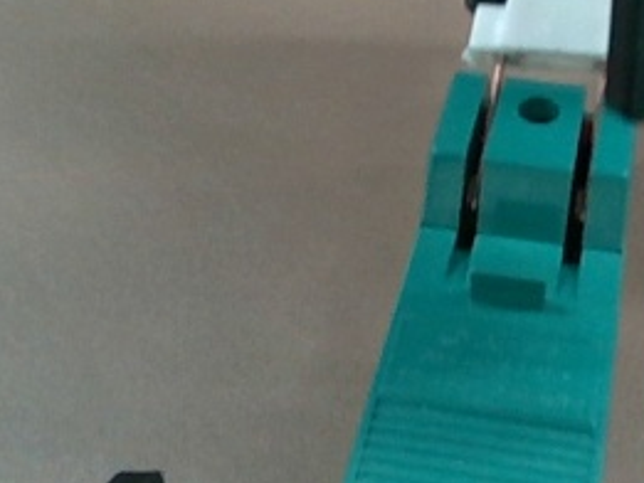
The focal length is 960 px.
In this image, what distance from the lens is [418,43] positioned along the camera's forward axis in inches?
11.60

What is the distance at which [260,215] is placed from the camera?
25.2cm

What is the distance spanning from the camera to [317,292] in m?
0.232

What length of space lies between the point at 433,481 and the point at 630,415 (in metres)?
0.058

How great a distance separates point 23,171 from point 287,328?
95 mm

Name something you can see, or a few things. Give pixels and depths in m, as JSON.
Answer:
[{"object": "white lever", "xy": [541, 16], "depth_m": 0.209}]

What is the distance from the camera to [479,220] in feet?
0.632

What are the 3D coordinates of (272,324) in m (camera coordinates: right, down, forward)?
(-0.010, 0.019, 0.227)

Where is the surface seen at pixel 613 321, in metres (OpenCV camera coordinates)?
(0.055, 0.015, 0.177)

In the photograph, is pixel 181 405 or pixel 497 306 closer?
pixel 497 306

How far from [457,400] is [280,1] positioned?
0.187 meters

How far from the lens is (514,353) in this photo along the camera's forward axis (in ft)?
0.577

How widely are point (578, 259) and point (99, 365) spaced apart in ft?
0.356

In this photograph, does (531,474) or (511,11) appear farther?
(511,11)

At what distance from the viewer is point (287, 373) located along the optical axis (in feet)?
0.713

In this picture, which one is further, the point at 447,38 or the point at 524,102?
the point at 447,38

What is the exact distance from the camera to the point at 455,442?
0.547ft

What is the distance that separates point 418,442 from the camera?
0.168 metres
